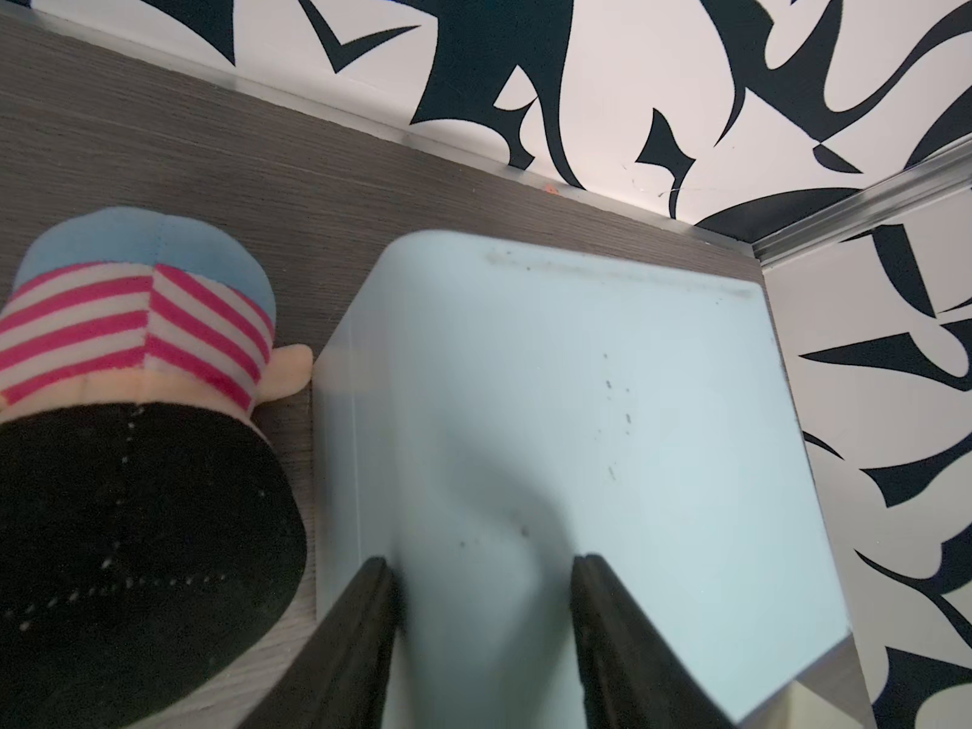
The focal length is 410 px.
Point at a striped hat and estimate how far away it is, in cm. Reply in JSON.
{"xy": [140, 290], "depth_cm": 14.5}
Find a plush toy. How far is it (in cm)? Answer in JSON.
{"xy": [95, 533], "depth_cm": 10.7}
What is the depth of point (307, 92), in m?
0.302
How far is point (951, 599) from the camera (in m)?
0.437
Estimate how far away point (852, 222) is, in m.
0.511
